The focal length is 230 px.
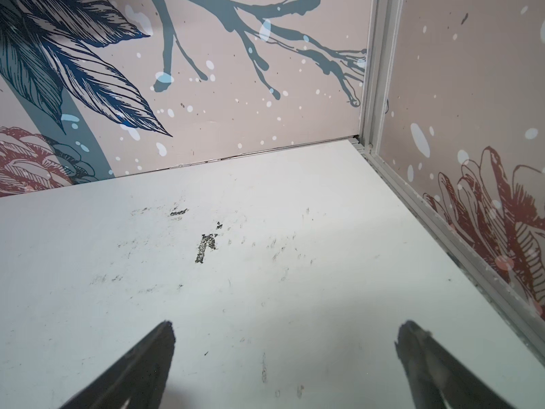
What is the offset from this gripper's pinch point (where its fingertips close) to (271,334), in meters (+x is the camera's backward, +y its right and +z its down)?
(-0.119, -0.006, 0.063)

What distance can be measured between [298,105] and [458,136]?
29.4 cm

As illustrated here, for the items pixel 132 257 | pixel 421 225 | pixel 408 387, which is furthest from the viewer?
pixel 132 257

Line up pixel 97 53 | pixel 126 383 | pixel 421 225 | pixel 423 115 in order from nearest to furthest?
pixel 126 383, pixel 421 225, pixel 423 115, pixel 97 53

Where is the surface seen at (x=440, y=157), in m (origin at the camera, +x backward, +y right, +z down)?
(-0.331, 0.255, -0.066)

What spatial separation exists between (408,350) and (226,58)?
0.476 m

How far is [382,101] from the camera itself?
0.459 meters

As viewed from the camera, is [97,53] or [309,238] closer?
[309,238]

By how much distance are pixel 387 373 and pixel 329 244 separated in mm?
133

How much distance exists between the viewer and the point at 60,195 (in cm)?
45.0

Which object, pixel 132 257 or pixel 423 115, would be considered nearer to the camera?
pixel 132 257

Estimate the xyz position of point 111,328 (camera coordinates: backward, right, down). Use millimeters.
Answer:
(-242, -161, 116)

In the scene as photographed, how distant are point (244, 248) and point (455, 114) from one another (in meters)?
0.326

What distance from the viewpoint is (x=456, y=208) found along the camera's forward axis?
1.039 feet

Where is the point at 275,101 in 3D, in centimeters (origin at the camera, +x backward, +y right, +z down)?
(-47.4, 0.7, -20.0)

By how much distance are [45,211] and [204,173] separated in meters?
0.267

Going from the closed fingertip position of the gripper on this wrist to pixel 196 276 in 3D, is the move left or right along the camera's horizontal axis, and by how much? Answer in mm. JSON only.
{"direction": "left", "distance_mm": 95}

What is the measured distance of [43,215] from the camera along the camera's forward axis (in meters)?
0.406

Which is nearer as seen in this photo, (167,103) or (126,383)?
(126,383)

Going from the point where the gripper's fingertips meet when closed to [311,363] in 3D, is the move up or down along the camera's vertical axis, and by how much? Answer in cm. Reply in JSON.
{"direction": "down", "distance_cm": 7.5}

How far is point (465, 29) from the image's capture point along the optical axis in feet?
0.844

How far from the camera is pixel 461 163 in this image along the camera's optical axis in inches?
11.65

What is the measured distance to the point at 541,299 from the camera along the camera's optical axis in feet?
0.736

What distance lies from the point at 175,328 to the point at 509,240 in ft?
1.234

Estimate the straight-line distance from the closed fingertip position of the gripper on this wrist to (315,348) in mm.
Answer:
129

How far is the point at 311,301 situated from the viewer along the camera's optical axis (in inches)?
9.13

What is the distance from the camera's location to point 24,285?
299 millimetres
